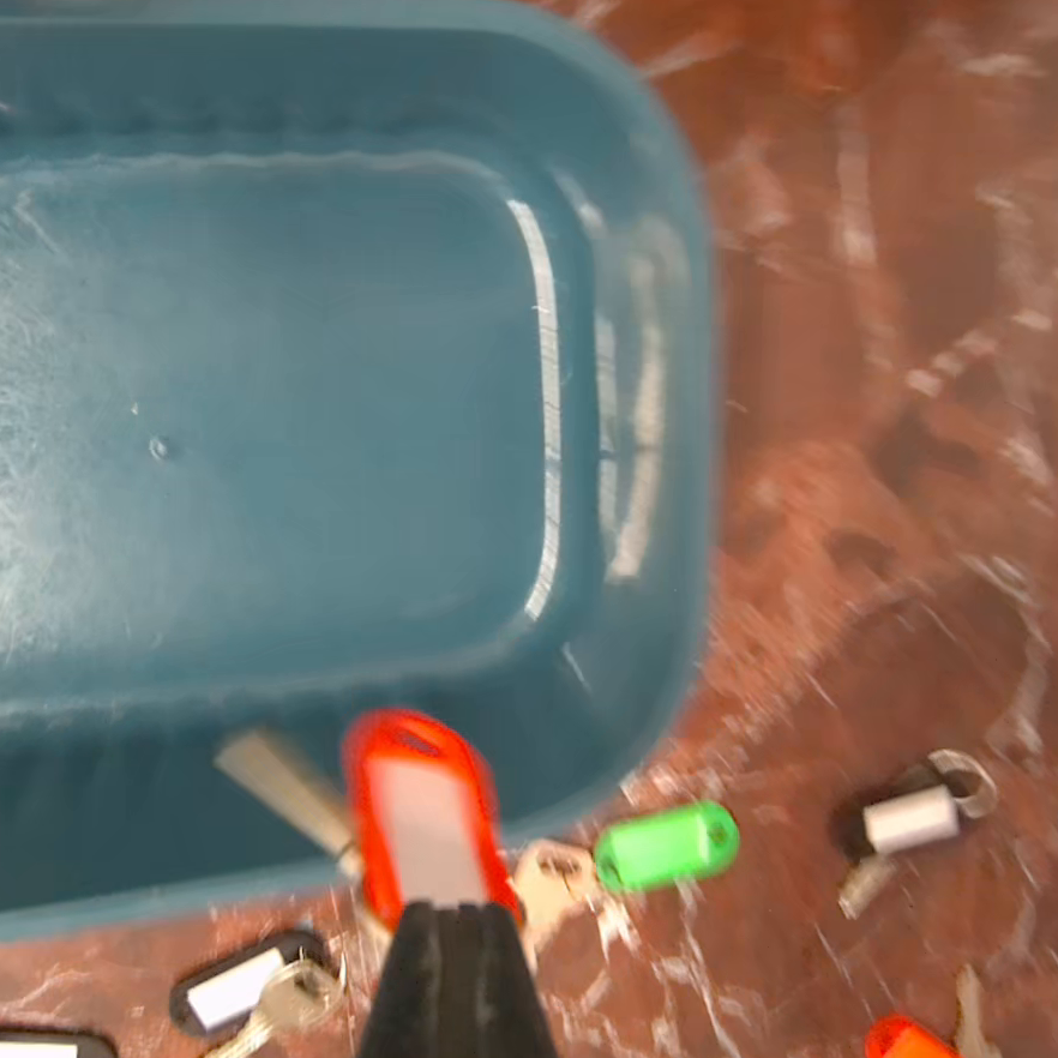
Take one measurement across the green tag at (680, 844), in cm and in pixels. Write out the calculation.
Actual size ≈ 4.9 cm
Edge pixels: (596, 865), (738, 830)
Size in the image = sqrt((738 - 596)^2 + (865 - 830)^2) = 146 px
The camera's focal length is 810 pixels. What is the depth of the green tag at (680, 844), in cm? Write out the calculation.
Depth = focal length * actual size / size in the image = 810 * 4.9 / 146 = 27.2 cm
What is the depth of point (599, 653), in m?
0.22
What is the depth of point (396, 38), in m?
0.15
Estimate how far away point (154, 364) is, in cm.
20.8
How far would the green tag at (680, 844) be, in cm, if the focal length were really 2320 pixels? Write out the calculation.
Depth = focal length * actual size / size in the image = 2320 * 4.9 / 146 = 77.9 cm
